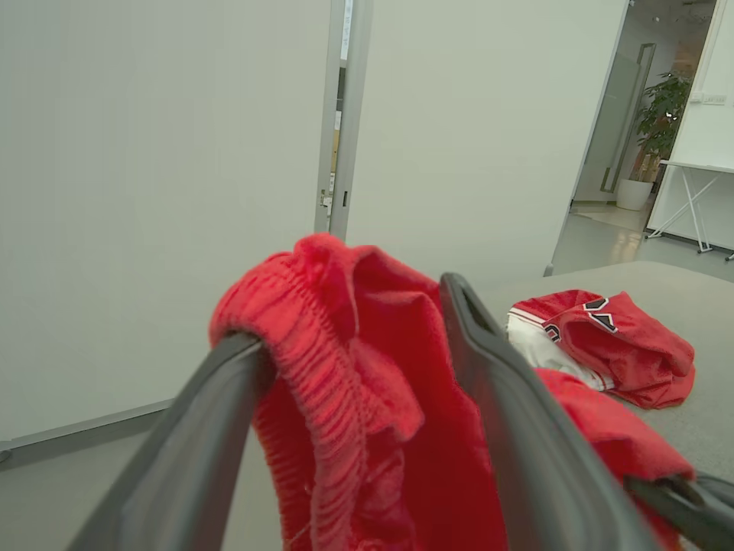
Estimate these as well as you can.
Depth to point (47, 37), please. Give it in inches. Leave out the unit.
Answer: 17.4
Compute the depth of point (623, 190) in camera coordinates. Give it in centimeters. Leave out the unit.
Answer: 468.2
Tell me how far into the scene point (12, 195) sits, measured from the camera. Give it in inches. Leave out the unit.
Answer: 19.0
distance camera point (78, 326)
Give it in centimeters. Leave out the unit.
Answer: 59.1
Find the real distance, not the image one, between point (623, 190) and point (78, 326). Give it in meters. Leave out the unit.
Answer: 5.625
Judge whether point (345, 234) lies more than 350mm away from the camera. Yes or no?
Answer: yes
